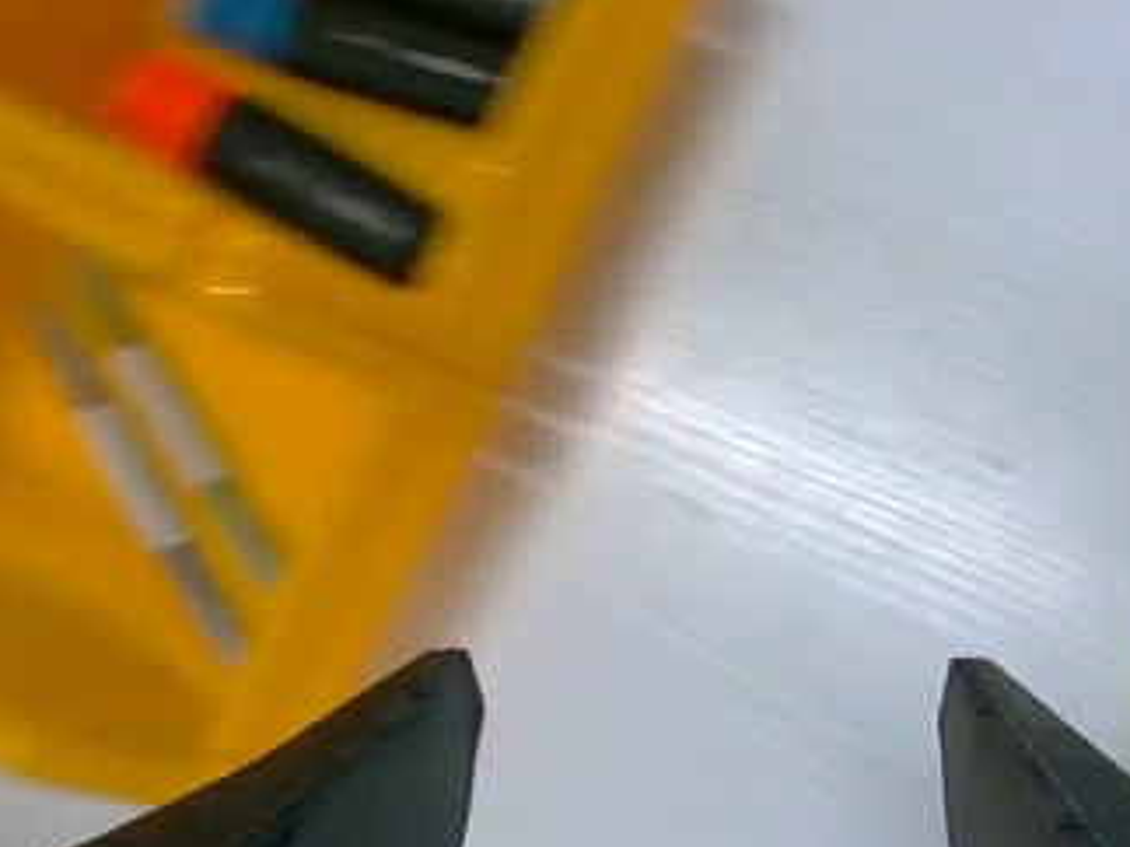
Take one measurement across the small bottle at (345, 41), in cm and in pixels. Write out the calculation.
Real size ≈ 2.4 cm
Opposite edges: (332, 87), (358, 0)
Apparent size = sqrt((358 - 332)^2 + (87 - 0)^2) = 91 px
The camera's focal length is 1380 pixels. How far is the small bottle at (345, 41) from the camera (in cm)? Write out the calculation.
Distance = focal length * real size / apparent size = 1380 * 2.4 / 91 = 36.4 cm
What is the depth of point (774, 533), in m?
0.34
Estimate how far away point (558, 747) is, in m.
0.34
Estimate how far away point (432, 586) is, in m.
0.36
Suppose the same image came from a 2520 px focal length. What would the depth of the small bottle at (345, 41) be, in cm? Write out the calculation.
Distance = focal length * real size / apparent size = 2520 * 2.4 / 91 = 66.5 cm
